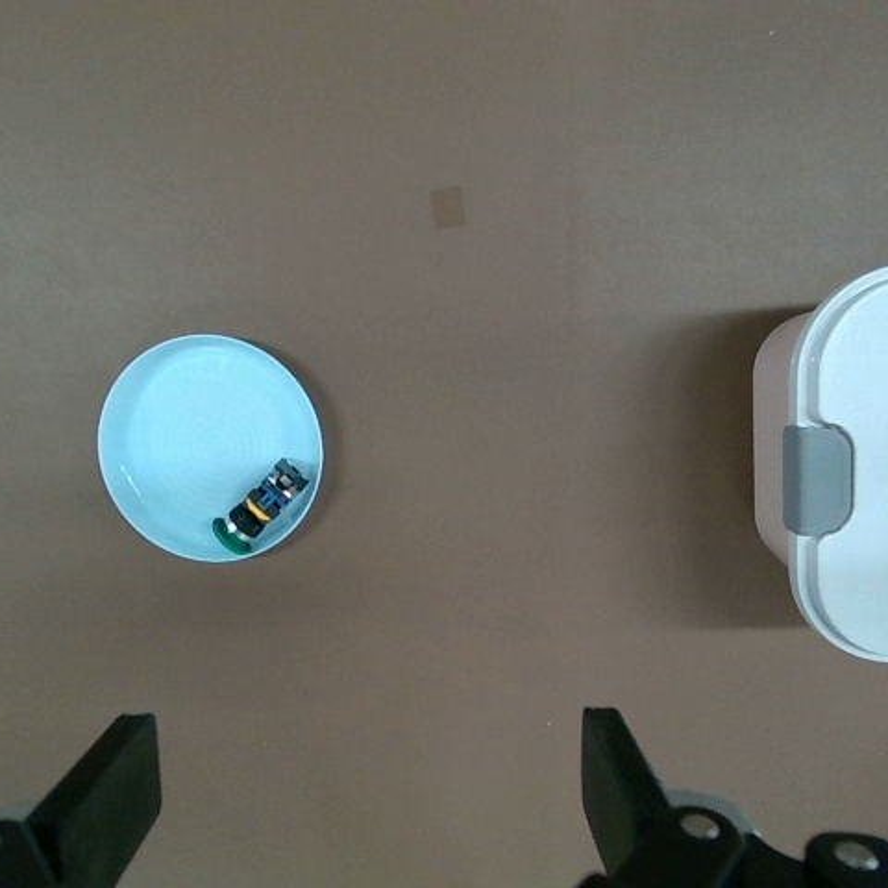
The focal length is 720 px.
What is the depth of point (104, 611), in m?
0.624
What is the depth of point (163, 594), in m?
0.618
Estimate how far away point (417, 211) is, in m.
0.555
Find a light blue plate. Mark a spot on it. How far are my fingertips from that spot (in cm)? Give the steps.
Where the fingertips would meet: at (375, 723), depth ≈ 16.4 cm
Light blue plate: at (202, 411), depth ≈ 58.8 cm
Ahead = object depth - fingertip depth = 58.8 - 16.4 = 42.4 cm
Right of the fingertips ≈ -16.8 cm
Down from the fingertips ≈ -9.5 cm
Straight-line distance = sqrt(ahead^2 + right^2 + down^2) = sqrt(42.4^2 + (-16.8)^2 + (-9.5)^2) = 46.6 cm
